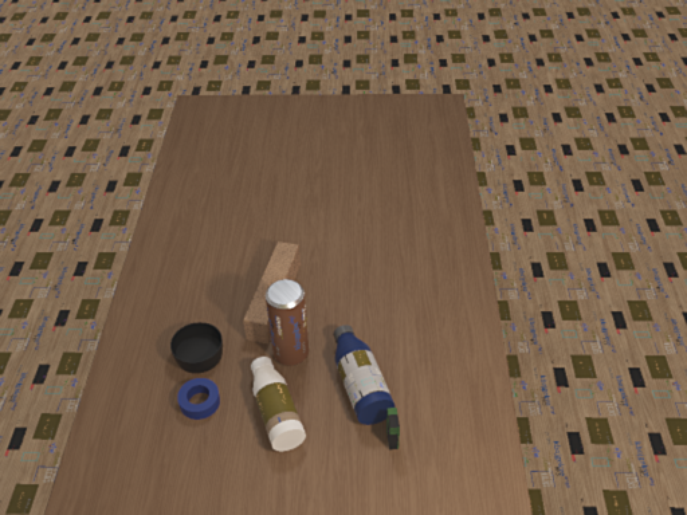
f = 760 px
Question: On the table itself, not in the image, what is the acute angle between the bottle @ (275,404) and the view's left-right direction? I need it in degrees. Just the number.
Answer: 70

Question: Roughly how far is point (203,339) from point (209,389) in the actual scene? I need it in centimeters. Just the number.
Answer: 10.2

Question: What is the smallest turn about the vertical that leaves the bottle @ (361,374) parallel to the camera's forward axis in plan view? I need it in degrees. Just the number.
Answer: 17

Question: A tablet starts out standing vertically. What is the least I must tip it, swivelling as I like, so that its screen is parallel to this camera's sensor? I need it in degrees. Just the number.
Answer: 45

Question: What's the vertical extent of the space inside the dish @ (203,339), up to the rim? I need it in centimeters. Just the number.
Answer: 2.4

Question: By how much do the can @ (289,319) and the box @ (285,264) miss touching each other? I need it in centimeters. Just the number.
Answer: 1.1

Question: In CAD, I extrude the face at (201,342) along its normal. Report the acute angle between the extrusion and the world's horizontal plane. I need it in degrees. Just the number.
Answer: 90

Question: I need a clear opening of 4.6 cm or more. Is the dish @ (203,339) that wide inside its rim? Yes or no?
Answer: yes

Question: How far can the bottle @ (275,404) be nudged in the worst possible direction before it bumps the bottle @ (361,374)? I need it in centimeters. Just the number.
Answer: 7.3

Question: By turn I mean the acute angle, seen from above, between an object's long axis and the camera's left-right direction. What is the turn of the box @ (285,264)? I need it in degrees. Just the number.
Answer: 76

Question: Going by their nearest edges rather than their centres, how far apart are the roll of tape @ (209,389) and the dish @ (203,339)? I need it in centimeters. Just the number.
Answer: 1.9

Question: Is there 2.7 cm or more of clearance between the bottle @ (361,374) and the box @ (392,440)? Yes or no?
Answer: no

